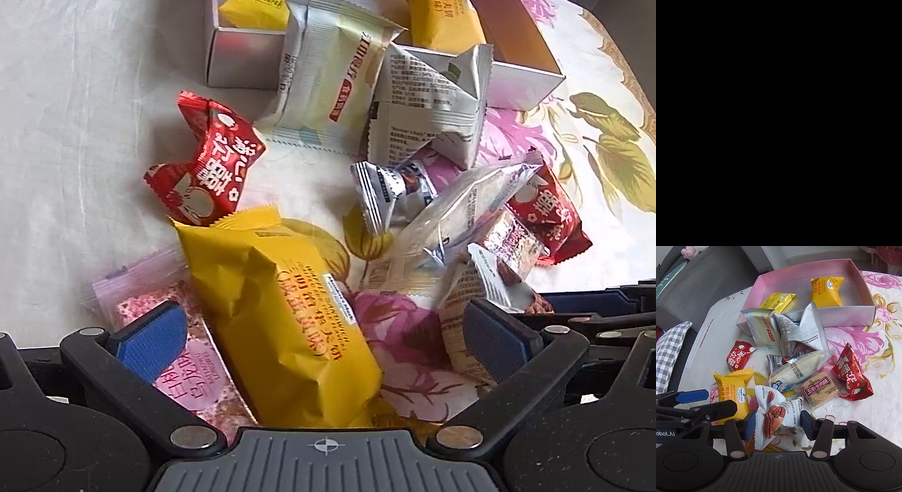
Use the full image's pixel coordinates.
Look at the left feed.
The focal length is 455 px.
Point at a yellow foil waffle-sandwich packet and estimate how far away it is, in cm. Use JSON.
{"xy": [292, 316], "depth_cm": 15.6}
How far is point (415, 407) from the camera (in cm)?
20.2
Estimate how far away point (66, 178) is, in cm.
20.0
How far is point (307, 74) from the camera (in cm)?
22.5
